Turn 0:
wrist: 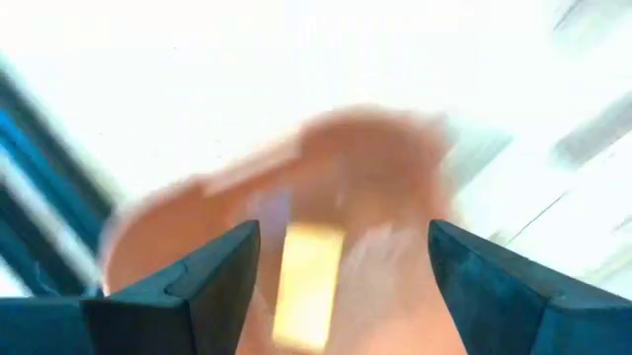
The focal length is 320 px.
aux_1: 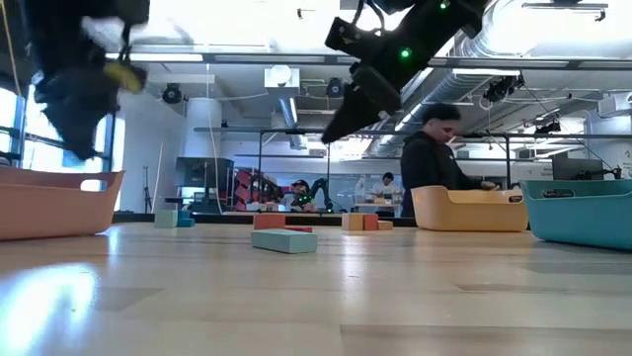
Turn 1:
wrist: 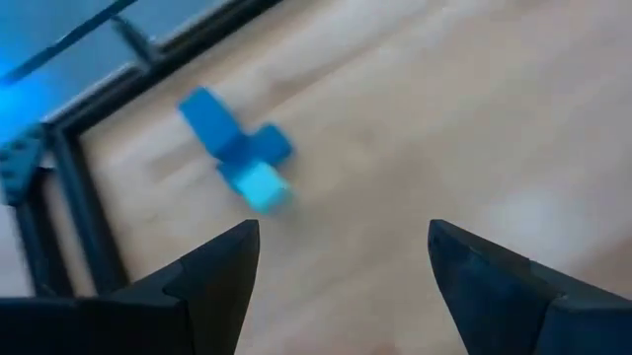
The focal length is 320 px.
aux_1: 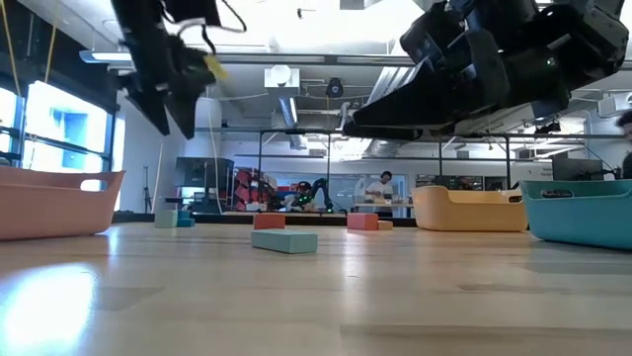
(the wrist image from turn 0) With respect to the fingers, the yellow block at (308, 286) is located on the left.
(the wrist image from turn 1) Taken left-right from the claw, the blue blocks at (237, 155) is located 8 cm to the left.
